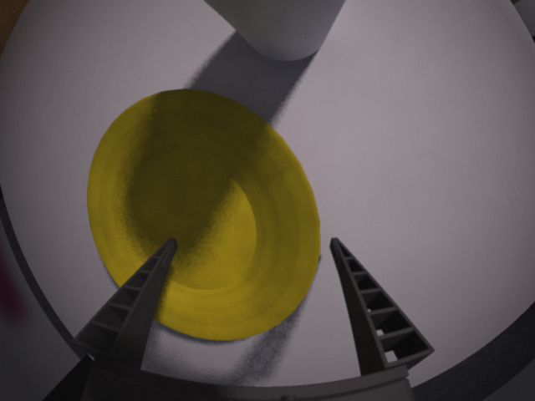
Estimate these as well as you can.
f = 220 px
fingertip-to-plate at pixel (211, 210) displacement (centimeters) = 3 to the left, 1 up, 2 forward
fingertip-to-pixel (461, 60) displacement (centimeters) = 17 to the right, 14 up, 4 forward
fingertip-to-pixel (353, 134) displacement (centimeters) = 7 to the right, 7 up, 3 forward
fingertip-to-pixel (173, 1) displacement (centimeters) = 7 to the left, 19 up, 9 forward
